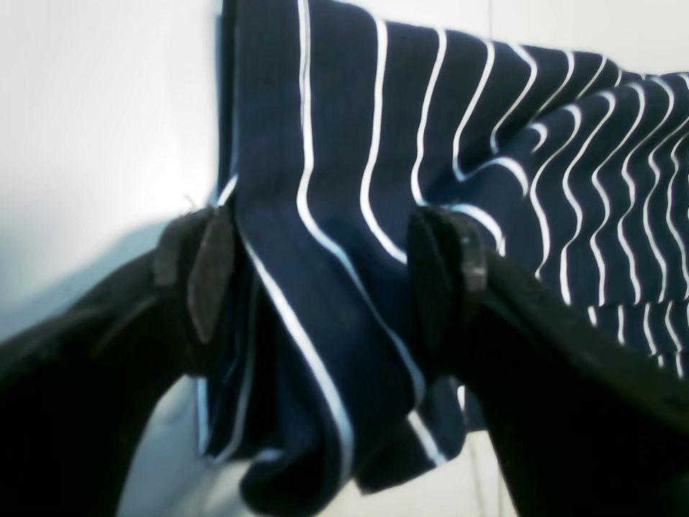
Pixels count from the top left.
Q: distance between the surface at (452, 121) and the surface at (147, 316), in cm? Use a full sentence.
The distance separating the surface at (452, 121) and the surface at (147, 316) is roughly 12.8 centimetres.

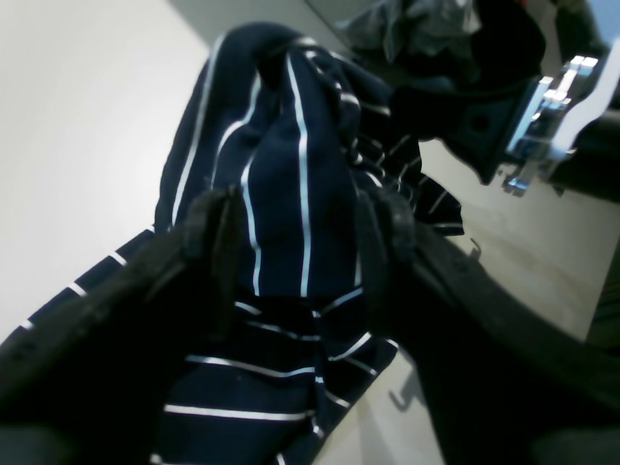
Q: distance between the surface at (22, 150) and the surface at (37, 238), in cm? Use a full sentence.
The distance separating the surface at (22, 150) and the surface at (37, 238) is roughly 6.3 centimetres.

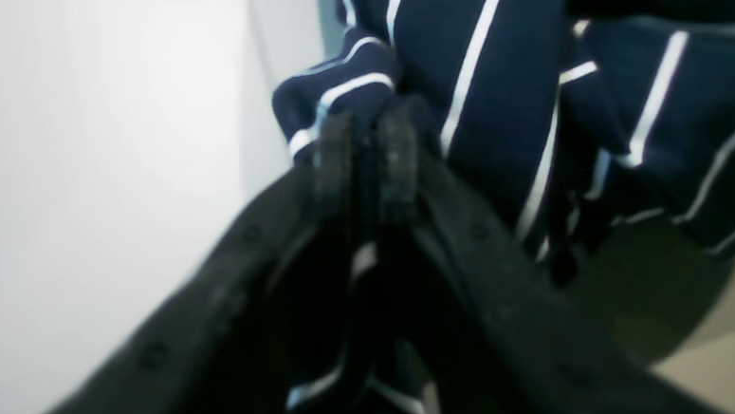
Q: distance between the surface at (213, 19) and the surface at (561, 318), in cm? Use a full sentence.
The distance separating the surface at (213, 19) and the surface at (561, 318) is roughly 19.5 centimetres.

